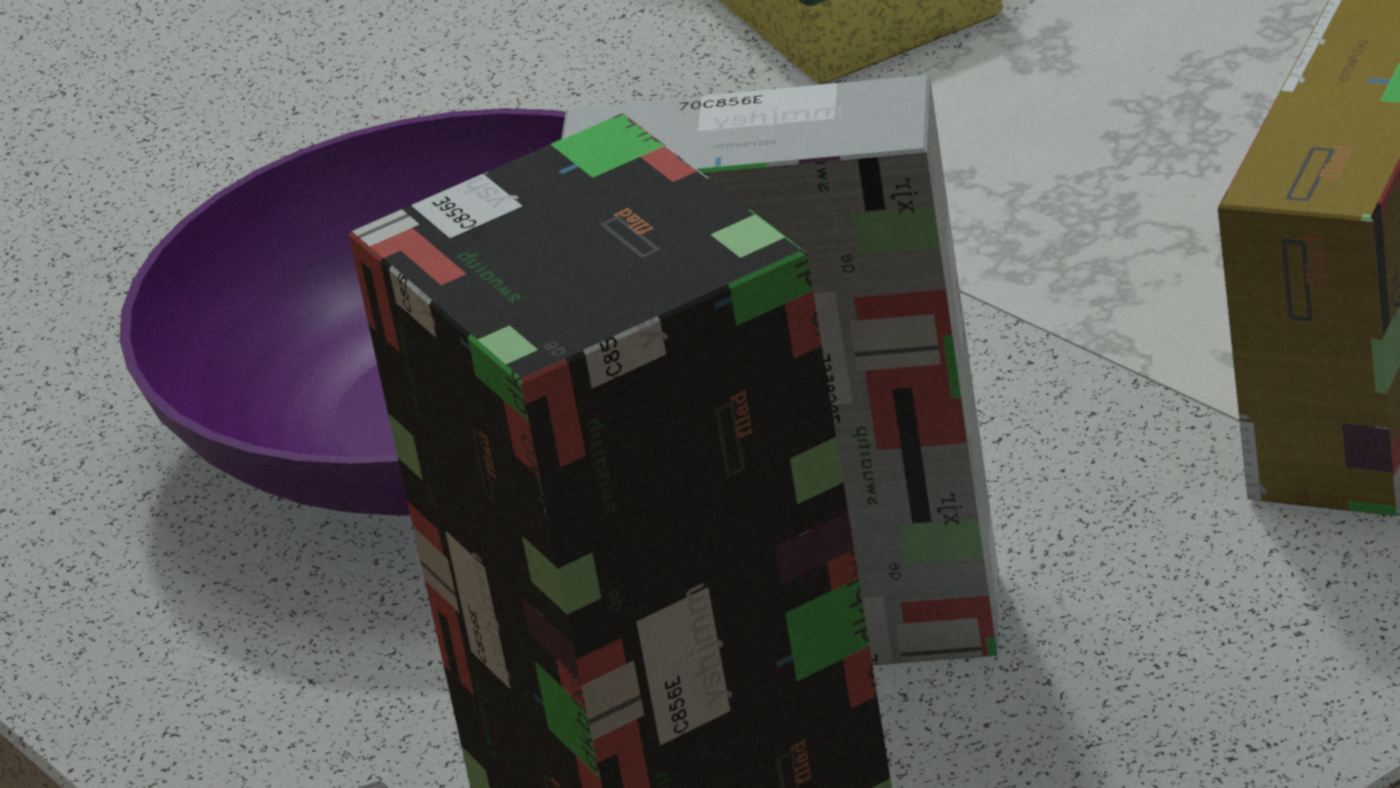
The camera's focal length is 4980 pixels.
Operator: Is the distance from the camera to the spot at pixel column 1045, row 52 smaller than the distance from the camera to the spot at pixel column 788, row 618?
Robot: No
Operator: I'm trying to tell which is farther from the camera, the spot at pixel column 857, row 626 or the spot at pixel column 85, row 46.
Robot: Looks like the spot at pixel column 85, row 46.
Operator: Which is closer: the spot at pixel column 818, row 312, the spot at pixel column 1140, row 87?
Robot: It looks like the spot at pixel column 818, row 312 is nearer.
